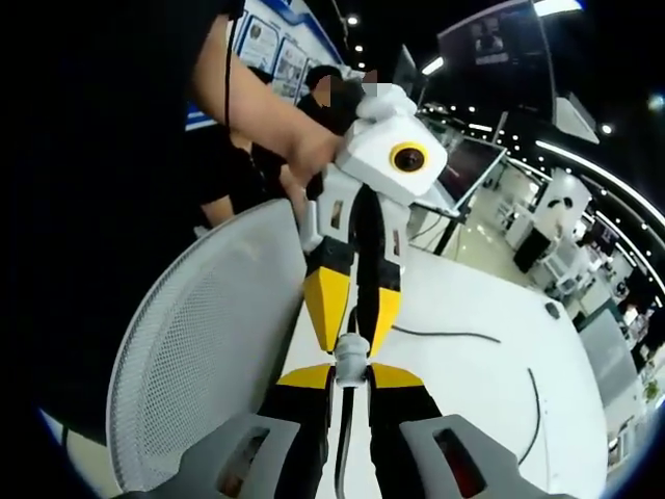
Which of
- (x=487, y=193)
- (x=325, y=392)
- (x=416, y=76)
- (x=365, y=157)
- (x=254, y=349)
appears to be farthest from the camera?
(x=487, y=193)

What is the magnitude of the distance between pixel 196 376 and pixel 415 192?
0.277 metres

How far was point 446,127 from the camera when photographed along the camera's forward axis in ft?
14.786

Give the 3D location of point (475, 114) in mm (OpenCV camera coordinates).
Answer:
(3283, -3560, 3833)

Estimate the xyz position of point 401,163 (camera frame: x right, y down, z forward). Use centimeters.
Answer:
(4.2, -6.7, 14.2)

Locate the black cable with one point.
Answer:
[343, 440]

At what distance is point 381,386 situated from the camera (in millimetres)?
81

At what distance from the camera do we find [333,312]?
12.6cm

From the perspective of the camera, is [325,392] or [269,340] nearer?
[325,392]

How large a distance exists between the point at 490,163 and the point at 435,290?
1.214 feet

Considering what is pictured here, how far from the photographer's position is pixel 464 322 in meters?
0.438

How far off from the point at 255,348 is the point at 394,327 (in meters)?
0.245

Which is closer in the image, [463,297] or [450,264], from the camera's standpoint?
[463,297]

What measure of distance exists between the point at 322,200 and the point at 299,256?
26.7 centimetres

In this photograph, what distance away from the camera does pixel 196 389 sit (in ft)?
0.534

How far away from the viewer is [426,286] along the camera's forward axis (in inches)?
19.88

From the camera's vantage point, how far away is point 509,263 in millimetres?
2782

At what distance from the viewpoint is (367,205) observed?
17.2 centimetres

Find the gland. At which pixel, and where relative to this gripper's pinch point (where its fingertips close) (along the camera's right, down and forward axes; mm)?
[350,359], offset (0, -6, -12)
